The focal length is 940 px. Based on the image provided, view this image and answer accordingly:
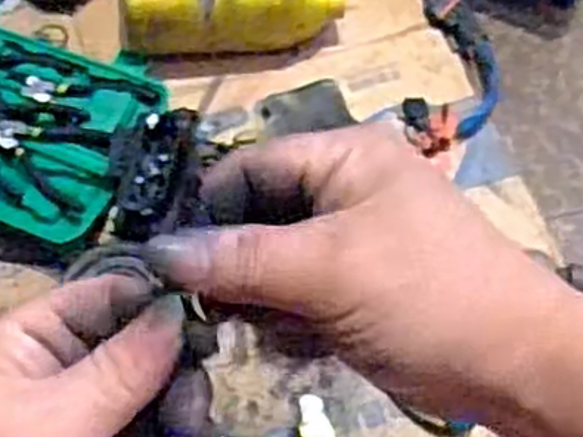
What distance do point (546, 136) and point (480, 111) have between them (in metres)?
0.073

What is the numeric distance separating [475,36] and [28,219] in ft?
1.630

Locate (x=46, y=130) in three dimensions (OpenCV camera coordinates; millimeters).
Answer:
(-243, -87, 914)

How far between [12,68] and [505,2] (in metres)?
0.526

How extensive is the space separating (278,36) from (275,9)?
1.38 inches

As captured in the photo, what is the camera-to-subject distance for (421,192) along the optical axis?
28.4 cm

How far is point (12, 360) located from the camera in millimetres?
280

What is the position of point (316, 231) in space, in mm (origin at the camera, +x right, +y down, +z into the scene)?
(7, 4, 280)

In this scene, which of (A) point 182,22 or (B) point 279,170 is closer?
(B) point 279,170

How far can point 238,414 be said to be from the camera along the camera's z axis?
80.6 cm

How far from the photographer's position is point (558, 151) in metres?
0.949

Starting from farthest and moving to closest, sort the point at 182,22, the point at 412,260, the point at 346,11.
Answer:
the point at 346,11 > the point at 182,22 > the point at 412,260

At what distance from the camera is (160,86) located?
0.940 meters

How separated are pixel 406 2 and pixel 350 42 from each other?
89mm

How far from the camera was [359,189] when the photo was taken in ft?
0.941

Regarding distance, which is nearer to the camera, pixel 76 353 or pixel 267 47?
pixel 76 353

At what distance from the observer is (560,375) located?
26.7cm

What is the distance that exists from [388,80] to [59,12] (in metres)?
0.370

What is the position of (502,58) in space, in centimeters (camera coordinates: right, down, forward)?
(22.6, -17.2, 102.0)

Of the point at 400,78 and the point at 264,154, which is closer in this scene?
the point at 264,154

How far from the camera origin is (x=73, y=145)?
0.901 metres

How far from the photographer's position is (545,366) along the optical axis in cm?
26.7

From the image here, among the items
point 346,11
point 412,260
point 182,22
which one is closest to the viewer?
point 412,260
